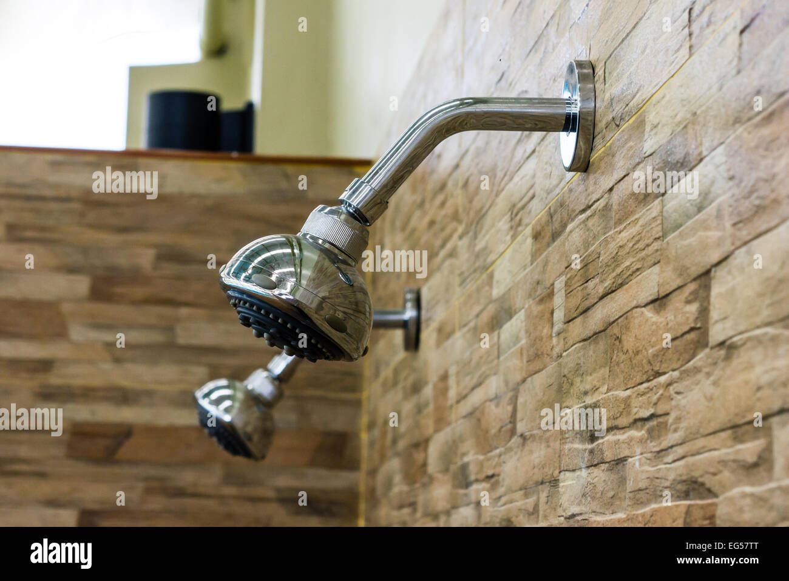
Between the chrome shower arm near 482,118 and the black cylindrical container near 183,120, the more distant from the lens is the black cylindrical container.
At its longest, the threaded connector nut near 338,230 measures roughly 3 cm.
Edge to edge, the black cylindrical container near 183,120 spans 9 cm.
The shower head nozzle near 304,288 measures 7 cm across.
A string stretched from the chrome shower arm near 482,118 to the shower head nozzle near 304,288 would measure 15 cm.
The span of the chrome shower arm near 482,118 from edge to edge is 2 cm.
